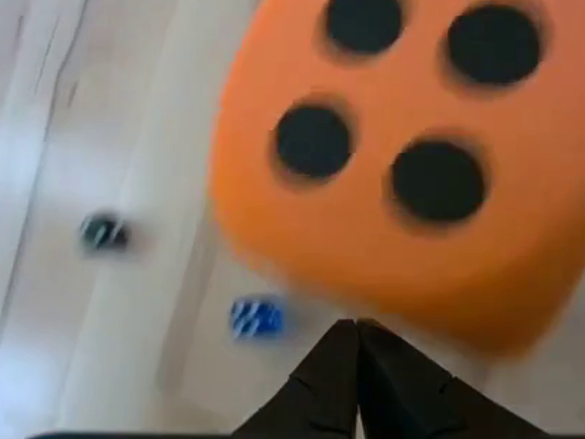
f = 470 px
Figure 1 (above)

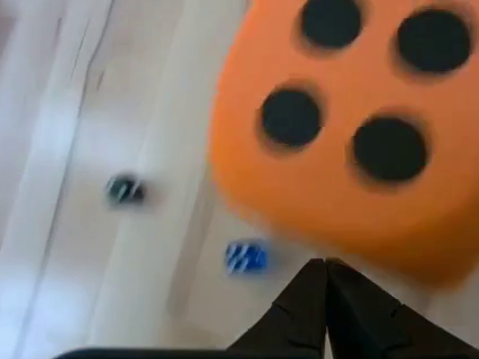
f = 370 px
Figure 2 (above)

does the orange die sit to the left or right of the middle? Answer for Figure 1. right
